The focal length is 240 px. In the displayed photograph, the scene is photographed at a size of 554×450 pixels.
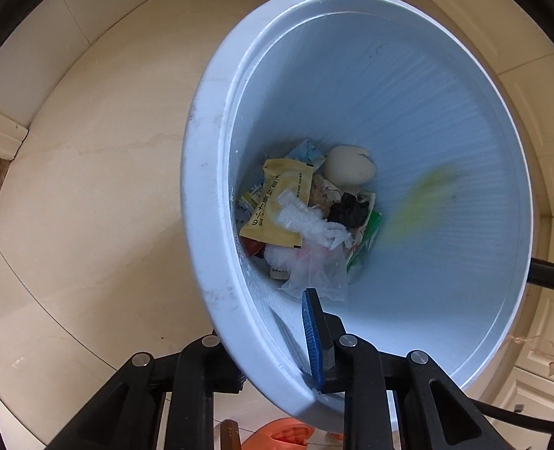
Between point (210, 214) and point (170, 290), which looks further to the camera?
point (170, 290)

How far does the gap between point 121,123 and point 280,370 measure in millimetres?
387

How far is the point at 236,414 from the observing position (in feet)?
0.967

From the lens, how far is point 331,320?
0.095 metres

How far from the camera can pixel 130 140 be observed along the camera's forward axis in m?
0.294

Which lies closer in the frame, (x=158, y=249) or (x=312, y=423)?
(x=312, y=423)

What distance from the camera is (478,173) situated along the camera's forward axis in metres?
0.154

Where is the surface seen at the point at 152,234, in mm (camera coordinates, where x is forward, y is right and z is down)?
(297, -169, 12)

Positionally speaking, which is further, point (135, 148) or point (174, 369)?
point (135, 148)

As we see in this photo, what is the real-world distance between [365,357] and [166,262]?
0.962 feet

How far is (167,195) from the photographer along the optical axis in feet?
0.992

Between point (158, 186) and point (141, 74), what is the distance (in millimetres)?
207

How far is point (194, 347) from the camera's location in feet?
0.250

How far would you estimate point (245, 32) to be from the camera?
0.065 m

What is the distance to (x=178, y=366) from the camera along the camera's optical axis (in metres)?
0.066

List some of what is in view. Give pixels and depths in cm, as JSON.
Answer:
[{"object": "light-blue trash bin", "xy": [206, 160], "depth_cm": 6.2}]

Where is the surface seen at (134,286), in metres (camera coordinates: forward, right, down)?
(0.291, -0.201, 0.085)

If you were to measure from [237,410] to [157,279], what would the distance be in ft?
0.786
